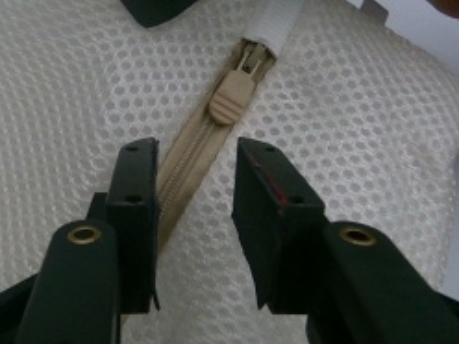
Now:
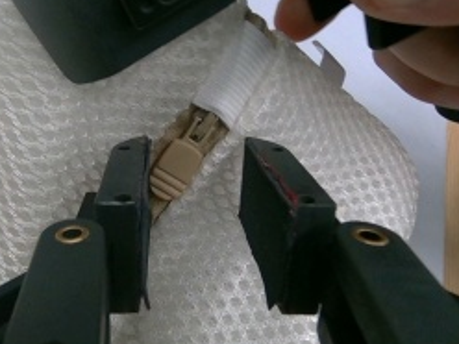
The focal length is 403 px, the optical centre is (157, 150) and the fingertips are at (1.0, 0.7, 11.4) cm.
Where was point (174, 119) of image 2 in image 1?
[229, 52]
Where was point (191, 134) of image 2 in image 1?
[243, 66]
